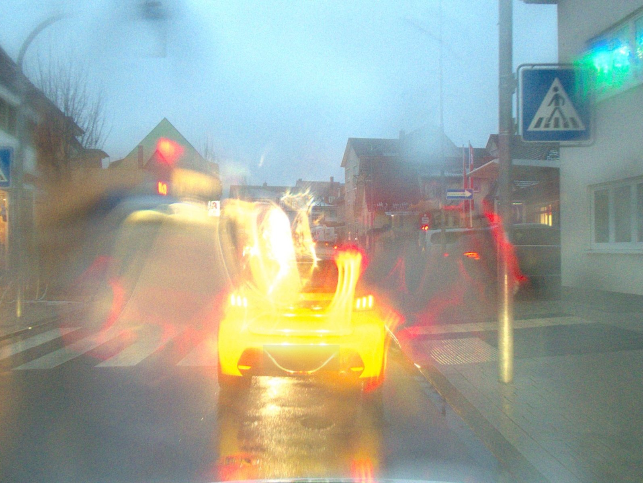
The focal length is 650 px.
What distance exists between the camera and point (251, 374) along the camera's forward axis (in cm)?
595

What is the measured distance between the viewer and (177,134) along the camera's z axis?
69.3 m

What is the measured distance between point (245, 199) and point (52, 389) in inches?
1969

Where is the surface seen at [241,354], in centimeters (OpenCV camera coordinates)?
(-73, 98, 591)

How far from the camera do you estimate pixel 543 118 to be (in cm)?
685

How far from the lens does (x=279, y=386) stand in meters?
5.91

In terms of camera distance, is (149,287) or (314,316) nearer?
(314,316)

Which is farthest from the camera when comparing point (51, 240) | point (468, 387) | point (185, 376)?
point (51, 240)

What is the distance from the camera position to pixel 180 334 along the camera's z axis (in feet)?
35.0

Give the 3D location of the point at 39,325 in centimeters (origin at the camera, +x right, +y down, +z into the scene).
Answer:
(-536, 152, 1227)

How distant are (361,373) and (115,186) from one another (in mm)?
31190

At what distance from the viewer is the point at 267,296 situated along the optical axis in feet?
19.9

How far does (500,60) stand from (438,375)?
3.33 m

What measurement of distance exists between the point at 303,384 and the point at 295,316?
589mm

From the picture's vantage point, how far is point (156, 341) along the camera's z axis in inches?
390

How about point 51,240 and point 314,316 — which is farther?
point 51,240

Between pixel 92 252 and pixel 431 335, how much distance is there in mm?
28076

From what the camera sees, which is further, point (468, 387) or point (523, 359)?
point (523, 359)

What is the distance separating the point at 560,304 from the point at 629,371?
6.53 metres

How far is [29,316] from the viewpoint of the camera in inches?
512

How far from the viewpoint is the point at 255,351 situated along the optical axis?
235 inches

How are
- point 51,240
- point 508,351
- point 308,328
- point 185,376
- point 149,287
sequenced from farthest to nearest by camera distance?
point 51,240 > point 149,287 > point 508,351 > point 185,376 > point 308,328

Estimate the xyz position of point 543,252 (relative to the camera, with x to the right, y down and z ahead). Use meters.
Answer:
(5.03, 0.23, 14.83)
